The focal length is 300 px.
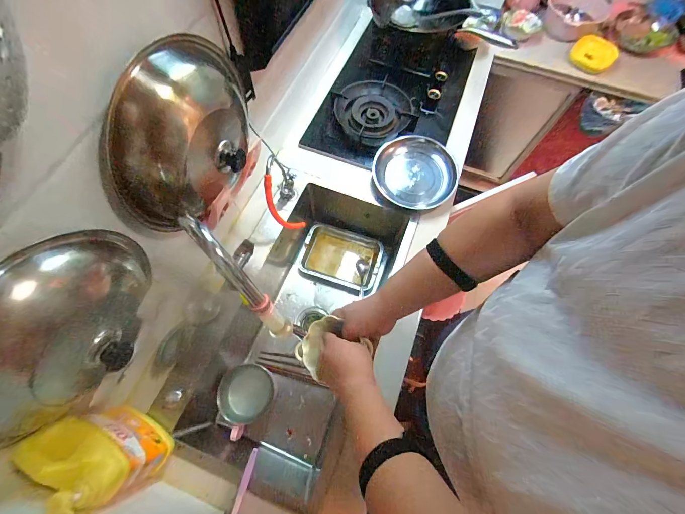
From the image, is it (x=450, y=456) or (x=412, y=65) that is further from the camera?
(x=412, y=65)

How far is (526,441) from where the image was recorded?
0.256 metres

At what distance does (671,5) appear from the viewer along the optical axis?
128.6cm

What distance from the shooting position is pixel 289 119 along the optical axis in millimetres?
1568

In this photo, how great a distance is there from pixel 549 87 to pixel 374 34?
791mm

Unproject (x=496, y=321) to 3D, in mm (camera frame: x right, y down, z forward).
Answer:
(179, 75, 349)

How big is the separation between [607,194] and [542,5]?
1.590 meters

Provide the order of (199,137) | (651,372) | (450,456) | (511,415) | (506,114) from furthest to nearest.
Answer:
(506,114), (199,137), (450,456), (511,415), (651,372)

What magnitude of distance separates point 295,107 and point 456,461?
159.2cm

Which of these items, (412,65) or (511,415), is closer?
(511,415)

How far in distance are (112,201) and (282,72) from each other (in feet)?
4.057

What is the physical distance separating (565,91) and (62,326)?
1.746 metres

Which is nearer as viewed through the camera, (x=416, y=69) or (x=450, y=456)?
(x=450, y=456)

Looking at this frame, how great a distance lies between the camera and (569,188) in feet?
1.028

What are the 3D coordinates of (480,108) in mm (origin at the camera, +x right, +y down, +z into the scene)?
(636, -682, 1382)

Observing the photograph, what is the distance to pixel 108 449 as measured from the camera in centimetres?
46.4

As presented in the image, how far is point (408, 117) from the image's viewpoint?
934mm

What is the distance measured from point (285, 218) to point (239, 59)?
1.322ft

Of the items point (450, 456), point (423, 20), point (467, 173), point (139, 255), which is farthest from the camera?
point (467, 173)

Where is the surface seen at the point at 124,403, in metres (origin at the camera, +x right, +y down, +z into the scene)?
(-0.434, 0.292, 0.597)

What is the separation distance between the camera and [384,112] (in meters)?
0.951

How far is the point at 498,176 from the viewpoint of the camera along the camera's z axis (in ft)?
5.557

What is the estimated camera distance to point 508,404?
28.6cm
